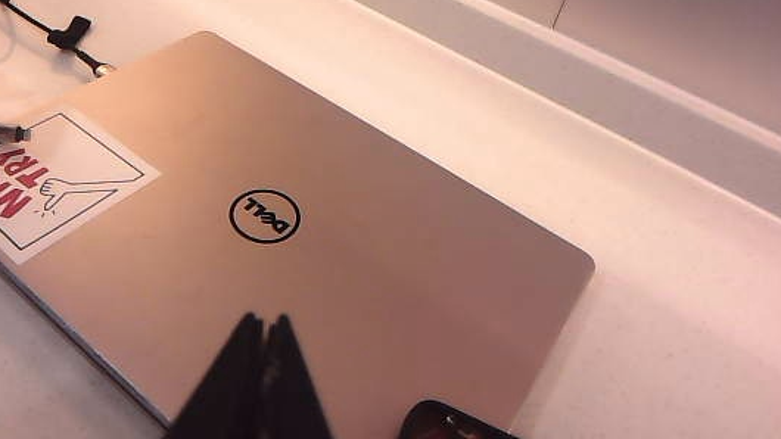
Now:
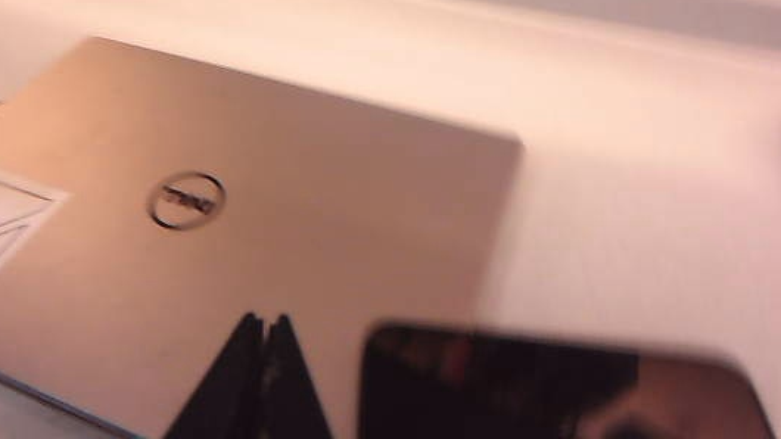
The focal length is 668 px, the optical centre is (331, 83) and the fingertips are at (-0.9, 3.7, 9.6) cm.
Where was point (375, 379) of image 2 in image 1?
out of view
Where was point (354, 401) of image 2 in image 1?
out of view
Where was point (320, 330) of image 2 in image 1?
[362, 389]
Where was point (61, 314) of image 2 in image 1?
[130, 285]
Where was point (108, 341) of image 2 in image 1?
[167, 325]
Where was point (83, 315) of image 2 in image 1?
[149, 293]
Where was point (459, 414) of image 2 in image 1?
out of view
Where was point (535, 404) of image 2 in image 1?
out of view
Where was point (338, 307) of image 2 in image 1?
[383, 371]
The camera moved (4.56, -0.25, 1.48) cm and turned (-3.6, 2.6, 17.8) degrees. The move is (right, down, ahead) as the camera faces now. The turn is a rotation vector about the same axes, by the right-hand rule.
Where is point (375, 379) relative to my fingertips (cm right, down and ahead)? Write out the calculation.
In image 1: out of view, so can't triangulate
Depth ≈ 28.2 cm
Right of the camera = (x - centre x) * depth / focal length = (375 - 331) * 28.2 / 668 = 1.9 cm
Down from the camera = (y - centre y) * depth / focal length = (379 - 83) * 28.2 / 668 = 12.5 cm
Offset = (right, down, depth) - fingertips = (1.9, 12.5, 28.2) - (-0.9, 3.7, 9.6) = (2.8, 8.8, 18.6) cm
Would the fingertips close on that exact spot? no
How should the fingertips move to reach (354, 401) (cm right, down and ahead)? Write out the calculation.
In image 1: out of view, so can't triangulate
Depth ≈ 27.5 cm
Right of the camera = (x - centre x) * depth / focal length = (354 - 331) * 27.5 / 668 = 0.9 cm
Down from the camera = (y - centre y) * depth / focal length = (401 - 83) * 27.5 / 668 = 13.1 cm
Offset = (right, down, depth) - fingertips = (0.9, 13.1, 27.5) - (-0.9, 3.7, 9.6) = (1.8, 9.4, 17.9) cm
Would the fingertips close on that exact spot? no
